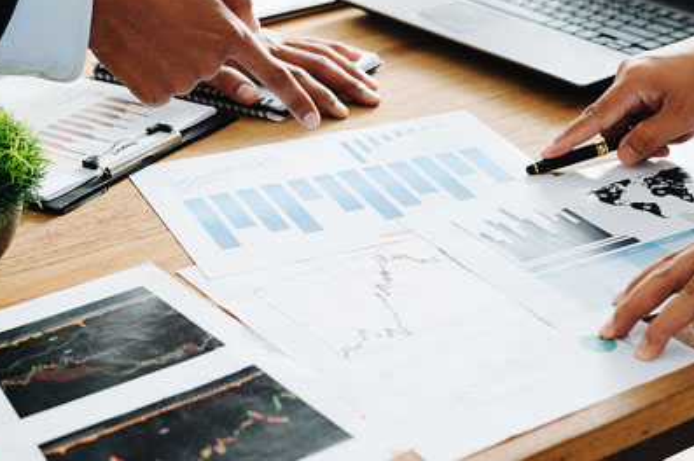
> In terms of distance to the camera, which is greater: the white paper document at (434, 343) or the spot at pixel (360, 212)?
the spot at pixel (360, 212)
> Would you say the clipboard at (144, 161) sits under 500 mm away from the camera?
no
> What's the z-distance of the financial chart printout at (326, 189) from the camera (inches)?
37.8 in
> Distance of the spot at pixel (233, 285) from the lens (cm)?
85.3 cm
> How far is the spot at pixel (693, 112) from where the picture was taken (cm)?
98.3 cm
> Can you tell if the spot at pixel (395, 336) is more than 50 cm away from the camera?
yes
